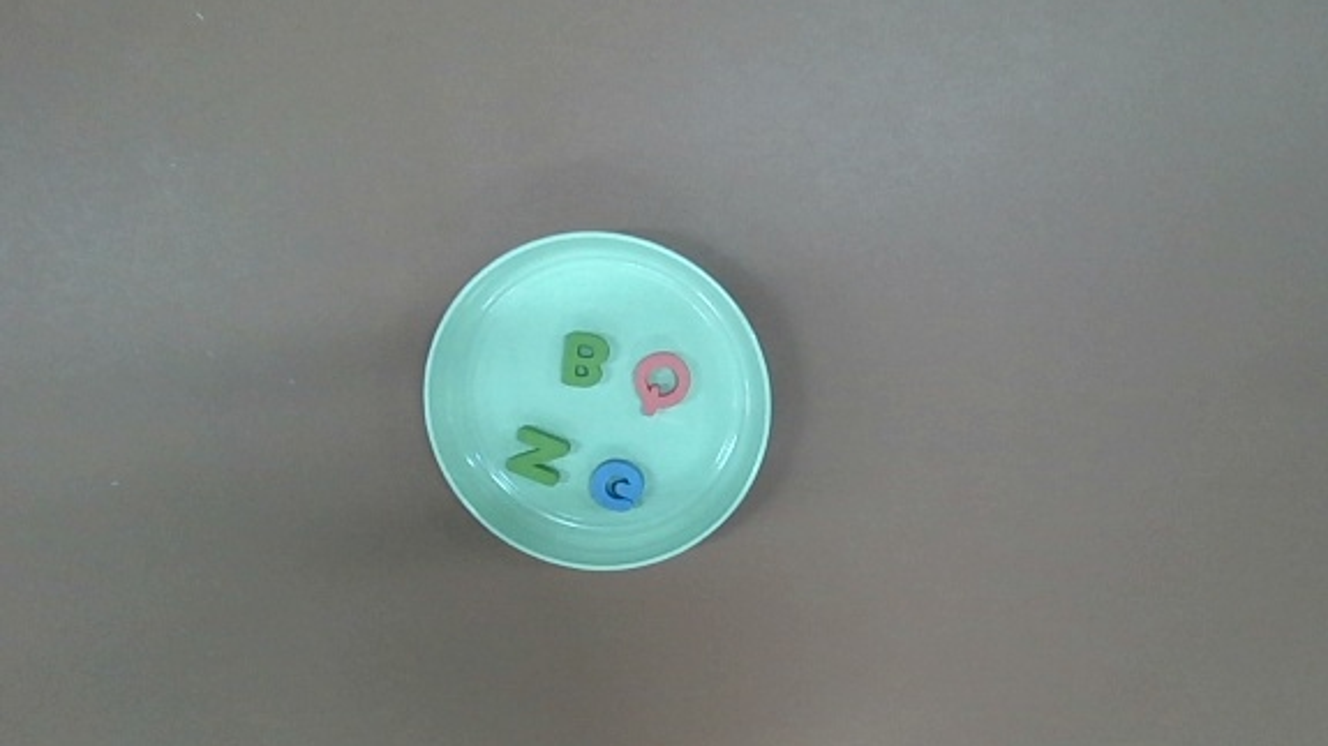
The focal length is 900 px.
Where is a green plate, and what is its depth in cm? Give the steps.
Position in the image: (597, 382)
Endpoints: (426, 401), (770, 401)
Size in the image = 770 - 426 = 344 px
Real size: about 19.7 cm
Distance = focal length * real size / size in the image = 900 * 19.7 / 344 = 51.5 cm
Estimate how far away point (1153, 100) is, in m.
0.496
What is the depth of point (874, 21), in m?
0.483
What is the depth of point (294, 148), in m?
0.497
